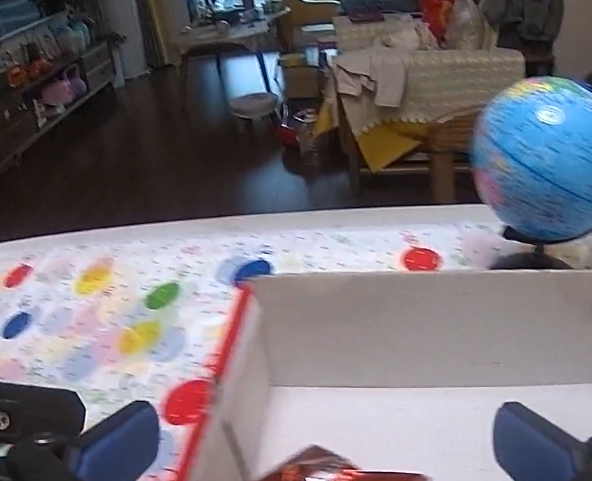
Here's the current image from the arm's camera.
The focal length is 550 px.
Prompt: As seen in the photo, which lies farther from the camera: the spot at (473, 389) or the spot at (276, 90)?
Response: The spot at (276, 90) is more distant.

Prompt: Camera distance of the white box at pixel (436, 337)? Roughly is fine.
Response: It's about 40 centimeters away.

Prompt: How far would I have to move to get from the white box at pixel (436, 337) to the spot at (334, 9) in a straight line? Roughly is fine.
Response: About 454 centimeters, straight-line.

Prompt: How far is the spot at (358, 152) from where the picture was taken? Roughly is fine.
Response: Somewhere near 217 centimeters.

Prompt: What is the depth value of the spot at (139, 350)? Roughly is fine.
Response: Close to 51 centimeters.

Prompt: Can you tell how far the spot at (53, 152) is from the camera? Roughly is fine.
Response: Close to 334 centimeters.

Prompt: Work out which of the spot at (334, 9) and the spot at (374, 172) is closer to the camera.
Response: Pretty sure it's the spot at (374, 172).

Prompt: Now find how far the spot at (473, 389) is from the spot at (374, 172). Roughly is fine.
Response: Just about 180 centimeters.

